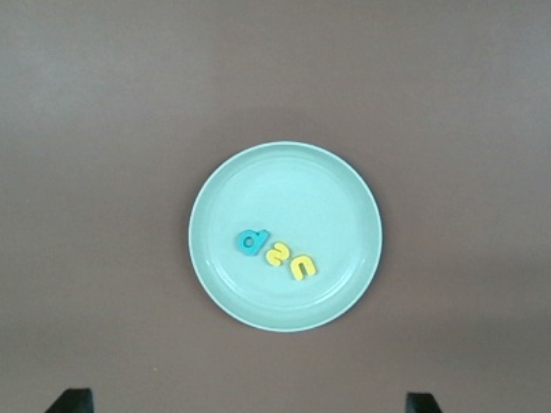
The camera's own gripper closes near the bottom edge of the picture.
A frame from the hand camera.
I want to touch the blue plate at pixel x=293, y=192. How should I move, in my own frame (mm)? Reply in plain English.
Roughly 19 mm to the right, 34 mm up and 398 mm forward.
